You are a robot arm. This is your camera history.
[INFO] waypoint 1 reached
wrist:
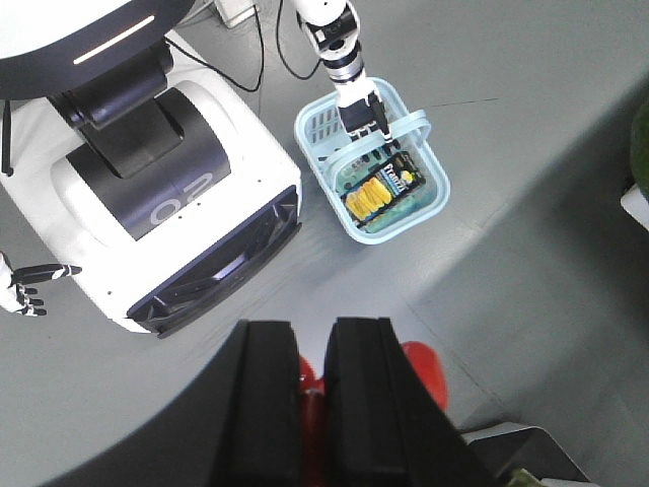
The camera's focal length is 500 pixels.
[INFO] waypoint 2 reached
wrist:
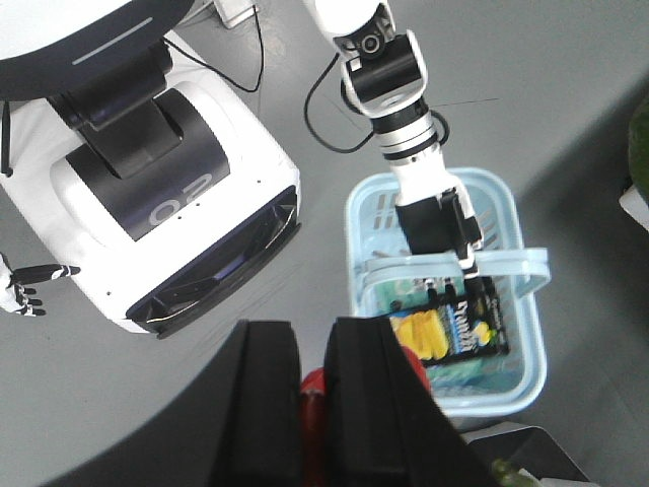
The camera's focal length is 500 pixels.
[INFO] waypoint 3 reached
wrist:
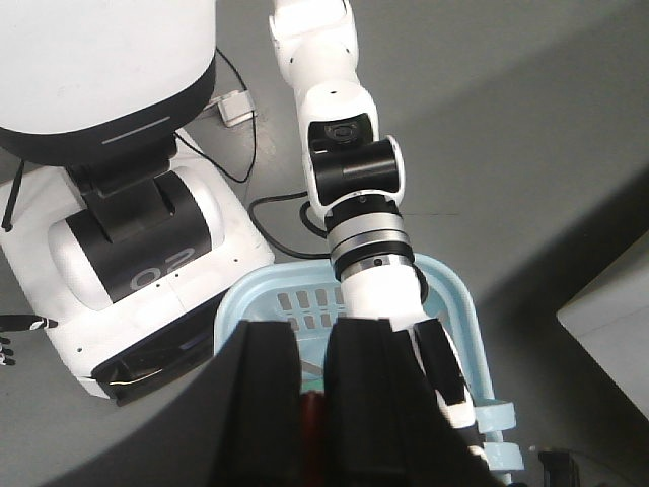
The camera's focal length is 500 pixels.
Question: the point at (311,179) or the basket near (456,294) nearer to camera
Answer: the point at (311,179)

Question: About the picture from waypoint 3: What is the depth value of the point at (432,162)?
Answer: 1556 mm

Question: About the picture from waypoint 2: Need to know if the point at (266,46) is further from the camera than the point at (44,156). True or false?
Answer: true

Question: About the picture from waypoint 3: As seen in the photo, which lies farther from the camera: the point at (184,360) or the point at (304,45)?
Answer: the point at (184,360)

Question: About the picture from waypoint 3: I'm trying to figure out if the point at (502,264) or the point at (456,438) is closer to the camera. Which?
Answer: the point at (456,438)

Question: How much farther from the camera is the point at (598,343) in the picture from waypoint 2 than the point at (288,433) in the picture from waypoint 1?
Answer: 1070 mm

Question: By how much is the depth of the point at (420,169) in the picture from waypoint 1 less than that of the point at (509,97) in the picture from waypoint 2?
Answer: 273 mm

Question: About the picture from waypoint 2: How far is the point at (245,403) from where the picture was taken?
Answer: 88 mm

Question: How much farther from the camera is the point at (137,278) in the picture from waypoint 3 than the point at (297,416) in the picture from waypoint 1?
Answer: 803 mm

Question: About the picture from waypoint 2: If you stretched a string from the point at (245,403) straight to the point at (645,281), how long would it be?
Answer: 1377 mm

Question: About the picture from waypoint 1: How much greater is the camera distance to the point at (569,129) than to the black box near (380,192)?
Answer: 293 mm

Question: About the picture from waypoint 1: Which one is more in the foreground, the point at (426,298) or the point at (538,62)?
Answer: the point at (426,298)

